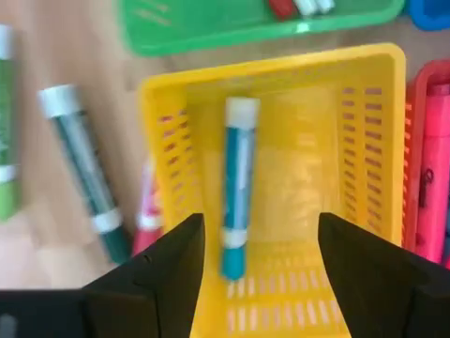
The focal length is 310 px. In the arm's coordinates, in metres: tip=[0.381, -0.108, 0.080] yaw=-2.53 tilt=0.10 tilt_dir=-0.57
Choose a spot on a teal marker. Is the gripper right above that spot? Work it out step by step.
Teal marker: pixel (238, 183)
Going straight down, the gripper lands at: (255, 167)
Offset right in the image ≈ -0.010 m
Offset up in the image ≈ -0.009 m
Image right, in the arm's axes = (cos(yaw), sin(yaw)) = (cos(-2.53), sin(-2.53)) = (-0.819, -0.574)
Image up, in the arm's axes = (-sin(yaw), cos(yaw)) = (0.574, -0.819)
Move = offset right × image right + offset up × image up = -0.010 × (-0.819, -0.574) + (-0.009) × (0.574, -0.819) = (0.003, 0.013) m
New position = tip + move = (0.381, -0.108) + (0.003, 0.013) = (0.384, -0.095) m
Length of the move = √(0.003² + 0.013²) = 0.013 m
Lined up (within 0.02 m)? 0.013 < 0.02, so yes
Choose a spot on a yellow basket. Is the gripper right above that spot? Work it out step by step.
Yellow basket: pixel (372, 141)
Going straight down, the gripper lands at: (255, 167)
Offset right in the image ≈ 0.058 m
Offset up in the image ≈ 0.022 m
Image right, in the arm's axes = (cos(yaw), sin(yaw)) = (cos(-2.53), sin(-2.53)) = (-0.819, -0.574)
Image up, in the arm's axes = (-sin(yaw), cos(yaw)) = (0.574, -0.819)
Move = offset right × image right + offset up × image up = 0.058 × (-0.819, -0.574) + 0.022 × (0.574, -0.819) = (-0.035, -0.051) m
New position = tip + move = (0.381, -0.108) + (-0.035, -0.051) = (0.346, -0.159) m
Length of the move = √((-0.035)² + (-0.051)²) = 0.062 m
Lined up (within 0.02 m)? 0.062 ≥ 0.02, so no
